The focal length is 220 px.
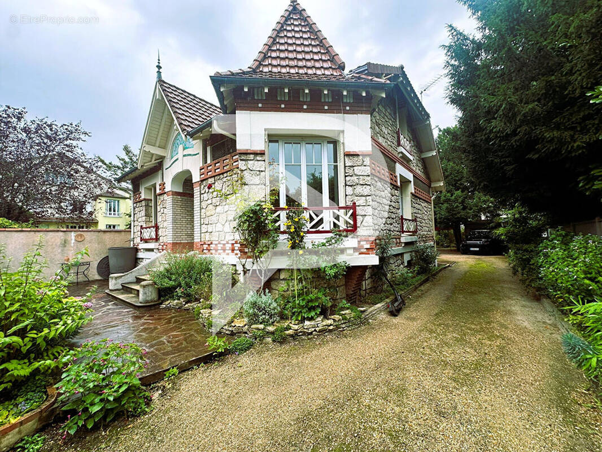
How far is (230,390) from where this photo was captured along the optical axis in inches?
114

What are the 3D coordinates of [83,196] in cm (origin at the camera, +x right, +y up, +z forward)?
(-1333, 179, 1376)

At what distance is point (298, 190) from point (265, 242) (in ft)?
4.94

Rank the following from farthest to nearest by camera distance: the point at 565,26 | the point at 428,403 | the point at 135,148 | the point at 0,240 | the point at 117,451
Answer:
the point at 135,148 > the point at 0,240 > the point at 565,26 > the point at 428,403 > the point at 117,451

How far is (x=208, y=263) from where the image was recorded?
6289 mm

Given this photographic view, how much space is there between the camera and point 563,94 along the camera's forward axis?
4.24 meters

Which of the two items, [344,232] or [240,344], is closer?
[240,344]

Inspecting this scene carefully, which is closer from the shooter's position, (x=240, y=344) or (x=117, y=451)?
(x=117, y=451)

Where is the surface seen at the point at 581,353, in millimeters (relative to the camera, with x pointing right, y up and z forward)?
(3417, -1559, 2730)

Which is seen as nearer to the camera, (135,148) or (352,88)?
(352,88)

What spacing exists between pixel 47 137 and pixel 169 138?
10428 mm

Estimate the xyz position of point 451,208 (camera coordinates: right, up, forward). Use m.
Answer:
(11.24, 1.33, 16.73)

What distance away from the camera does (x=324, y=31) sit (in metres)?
6.56

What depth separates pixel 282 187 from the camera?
5.12 meters

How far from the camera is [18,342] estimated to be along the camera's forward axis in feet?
7.91

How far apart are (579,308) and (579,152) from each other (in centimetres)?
317

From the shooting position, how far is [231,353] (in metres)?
3.77

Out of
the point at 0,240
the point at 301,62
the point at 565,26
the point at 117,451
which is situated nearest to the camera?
the point at 117,451

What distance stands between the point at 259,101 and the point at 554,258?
7.06 m

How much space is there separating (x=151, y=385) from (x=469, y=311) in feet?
21.3

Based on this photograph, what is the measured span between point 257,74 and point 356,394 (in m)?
5.99

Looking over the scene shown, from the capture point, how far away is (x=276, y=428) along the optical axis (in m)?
2.30

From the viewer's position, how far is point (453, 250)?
1984cm
